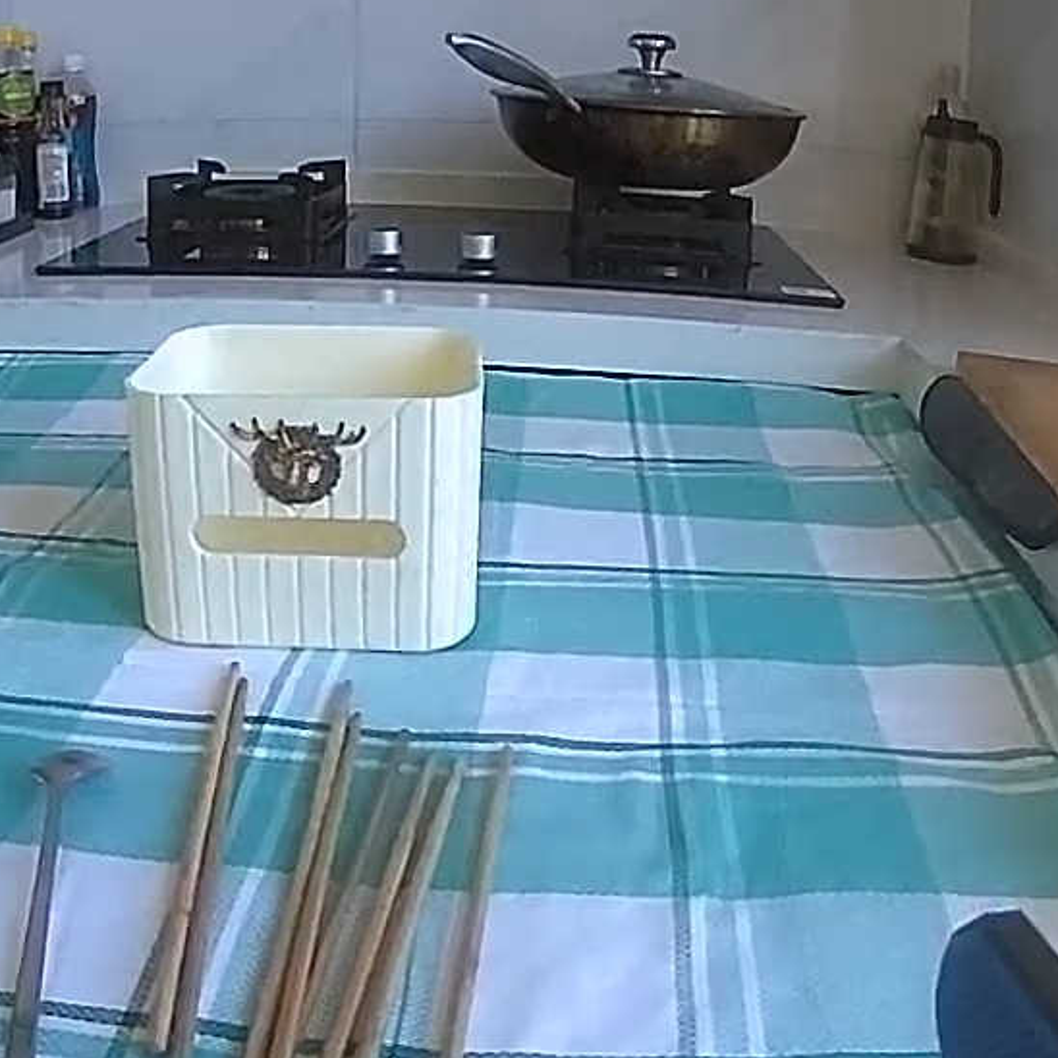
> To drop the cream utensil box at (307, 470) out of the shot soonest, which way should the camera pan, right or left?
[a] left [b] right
b
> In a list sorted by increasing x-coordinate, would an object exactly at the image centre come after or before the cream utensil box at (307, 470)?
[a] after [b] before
a
